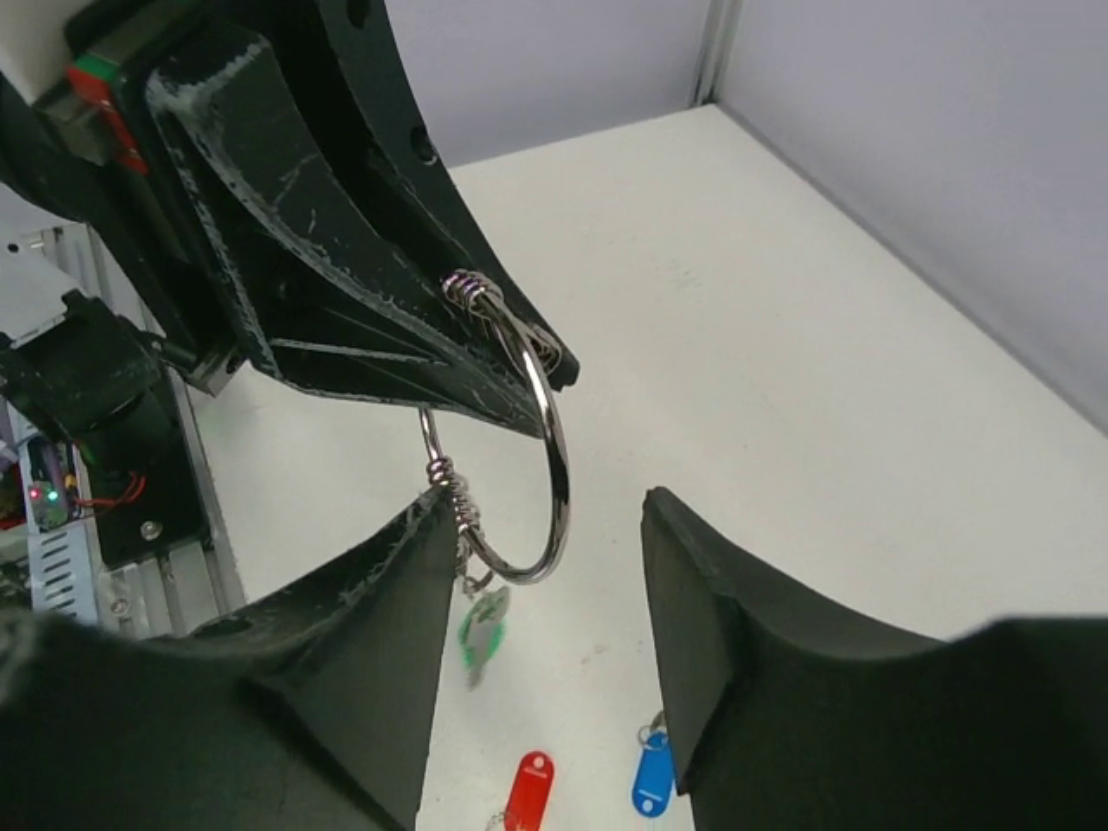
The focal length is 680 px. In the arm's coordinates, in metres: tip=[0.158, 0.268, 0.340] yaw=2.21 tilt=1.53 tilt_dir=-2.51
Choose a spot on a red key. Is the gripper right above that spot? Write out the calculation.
Red key: pixel (532, 783)
Going straight down, the gripper lands at: (525, 769)
Offset right in the picture ≈ 0.004 m
Offset up in the picture ≈ -0.008 m
Picture right, in the arm's axes = (cos(yaw), sin(yaw)) = (cos(2.21), sin(2.21)) = (-0.597, 0.803)
Picture up, in the arm's axes = (-sin(yaw), cos(yaw)) = (-0.803, -0.597)
Move = offset right × picture right + offset up × picture up = 0.004 × (-0.597, 0.803) + (-0.008) × (-0.803, -0.597) = (0.004, 0.008) m
New position = tip + move = (0.158, 0.268) + (0.004, 0.008) = (0.162, 0.276) m
Length of the move = √(0.004² + 0.008²) = 0.009 m
Lined up (within 0.02 m)? 0.009 < 0.02, so yes
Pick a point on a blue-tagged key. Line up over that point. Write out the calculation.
Blue-tagged key: pixel (655, 778)
Going straight down, the gripper lands at: (525, 769)
Offset right in the picture ≈ 0.079 m
Offset up in the picture ≈ -0.005 m
Picture right, in the arm's axes = (cos(yaw), sin(yaw)) = (cos(2.21), sin(2.21)) = (-0.597, 0.803)
Picture up, in the arm's axes = (-sin(yaw), cos(yaw)) = (-0.803, -0.597)
Move = offset right × picture right + offset up × picture up = 0.079 × (-0.597, 0.803) + (-0.005) × (-0.803, -0.597) = (-0.043, 0.066) m
New position = tip + move = (0.158, 0.268) + (-0.043, 0.066) = (0.115, 0.334) m
Length of the move = √((-0.043)² + 0.066²) = 0.079 m
Already lined up (within 0.02 m)? 0.079 ≥ 0.02, so no
